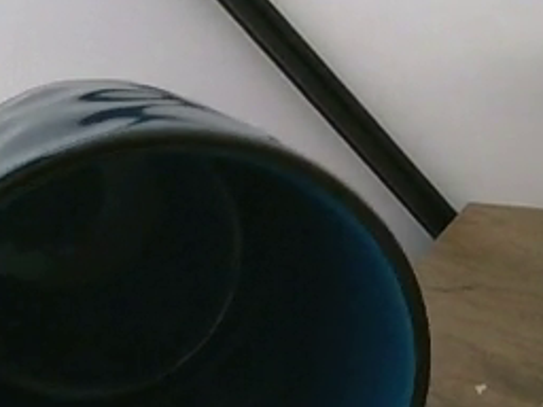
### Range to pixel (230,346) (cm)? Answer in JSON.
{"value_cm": 19.0}

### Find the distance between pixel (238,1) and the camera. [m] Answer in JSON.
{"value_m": 0.765}

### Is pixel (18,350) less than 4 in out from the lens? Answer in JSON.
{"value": false}

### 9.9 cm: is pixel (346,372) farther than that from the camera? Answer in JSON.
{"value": true}

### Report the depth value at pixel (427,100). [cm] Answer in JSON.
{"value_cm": 68.9}

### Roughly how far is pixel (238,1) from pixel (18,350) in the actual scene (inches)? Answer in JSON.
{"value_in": 24.3}

